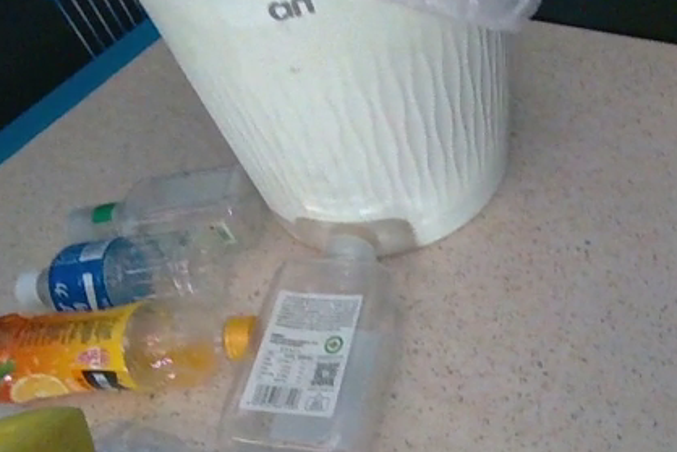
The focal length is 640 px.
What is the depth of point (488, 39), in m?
0.403
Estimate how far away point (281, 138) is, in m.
0.403
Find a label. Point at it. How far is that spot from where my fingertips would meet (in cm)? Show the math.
Where the fingertips would meet: pixel (403, 438), depth: about 9.3 cm
Label: pixel (300, 365), depth: about 39.2 cm
Forward = object depth - fingertip depth = 39.2 - 9.3 = 29.9 cm
Right of the fingertips: about -5.9 cm
Down from the fingertips: about 6.6 cm
Total distance = sqrt(forward^2 + right^2 + down^2) = sqrt(29.9^2 + (-5.9)^2 + 6.6^2) = 31.2 cm
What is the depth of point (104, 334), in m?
0.422
